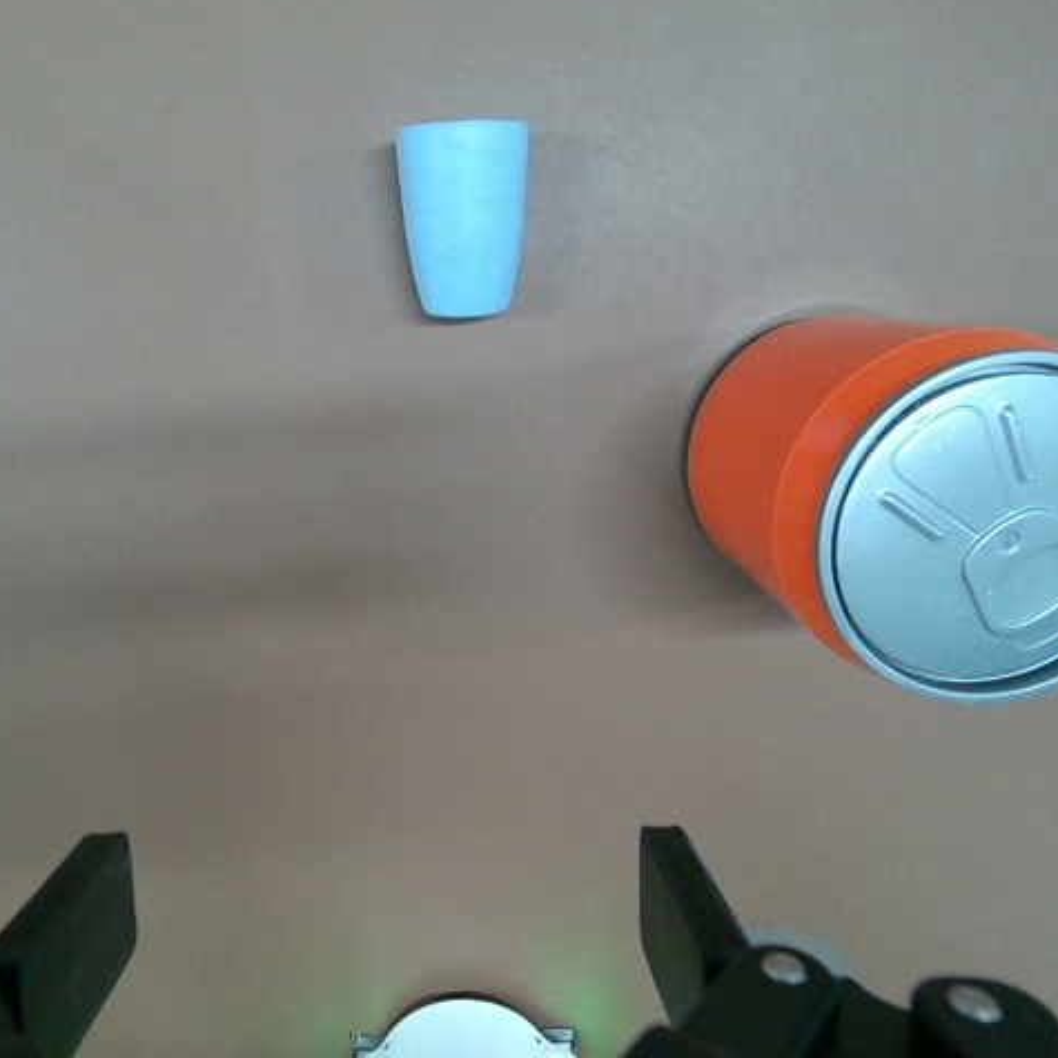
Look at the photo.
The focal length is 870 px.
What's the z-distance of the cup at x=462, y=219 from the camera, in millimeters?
Close to 480 millimeters.
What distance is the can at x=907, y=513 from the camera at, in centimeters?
About 38 centimeters.
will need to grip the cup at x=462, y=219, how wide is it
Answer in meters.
roughly 0.07 meters
